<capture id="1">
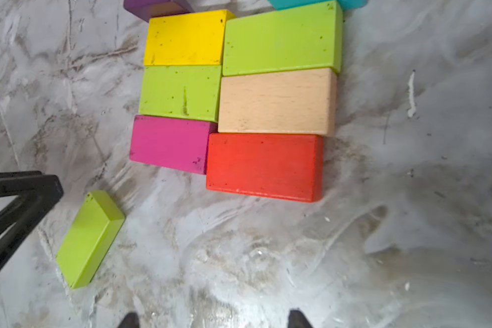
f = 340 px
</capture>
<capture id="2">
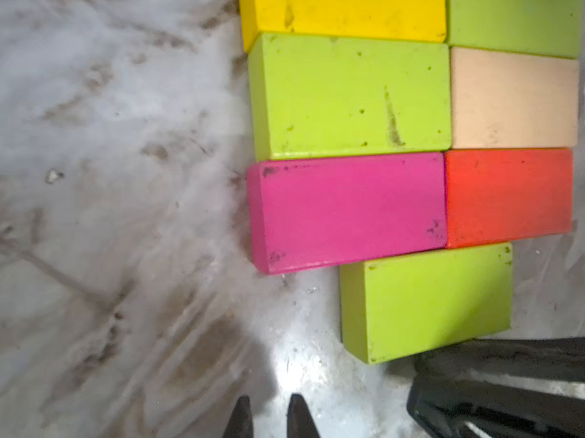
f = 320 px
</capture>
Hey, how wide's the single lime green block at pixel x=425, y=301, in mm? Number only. 30
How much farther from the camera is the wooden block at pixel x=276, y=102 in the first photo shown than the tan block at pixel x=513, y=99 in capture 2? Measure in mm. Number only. 59
